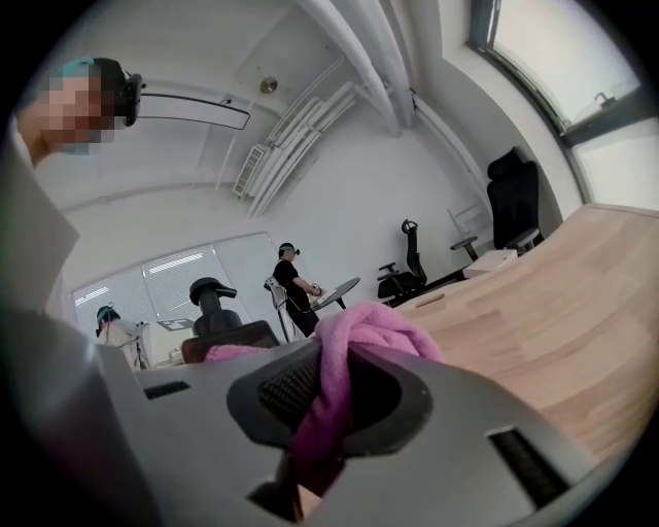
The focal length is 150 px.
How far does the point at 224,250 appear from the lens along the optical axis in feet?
7.31

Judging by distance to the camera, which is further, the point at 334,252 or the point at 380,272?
the point at 334,252

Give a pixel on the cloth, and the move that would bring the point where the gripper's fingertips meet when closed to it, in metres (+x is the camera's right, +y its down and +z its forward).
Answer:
[341, 360], offset (0.012, 0.007, -0.019)

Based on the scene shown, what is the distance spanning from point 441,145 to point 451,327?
213.1cm

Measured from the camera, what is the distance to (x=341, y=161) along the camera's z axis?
2.07 m

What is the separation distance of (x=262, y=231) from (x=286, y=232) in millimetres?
495

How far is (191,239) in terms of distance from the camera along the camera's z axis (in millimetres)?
1869

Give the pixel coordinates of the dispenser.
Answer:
(212, 307)

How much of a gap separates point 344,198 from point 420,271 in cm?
147.1

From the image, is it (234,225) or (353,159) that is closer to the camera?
(353,159)

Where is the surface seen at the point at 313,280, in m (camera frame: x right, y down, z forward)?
(-0.366, 0.313, 2.920)

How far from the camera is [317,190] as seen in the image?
2409 millimetres

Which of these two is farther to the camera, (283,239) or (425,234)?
(283,239)

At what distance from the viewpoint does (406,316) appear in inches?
18.46

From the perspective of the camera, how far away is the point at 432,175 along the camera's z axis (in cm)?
153.0

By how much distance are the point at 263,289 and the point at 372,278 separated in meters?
1.76

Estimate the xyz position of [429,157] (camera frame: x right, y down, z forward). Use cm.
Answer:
(116.7, -127.9, 147.7)

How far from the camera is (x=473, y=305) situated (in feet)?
0.98

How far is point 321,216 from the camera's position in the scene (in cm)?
248.8
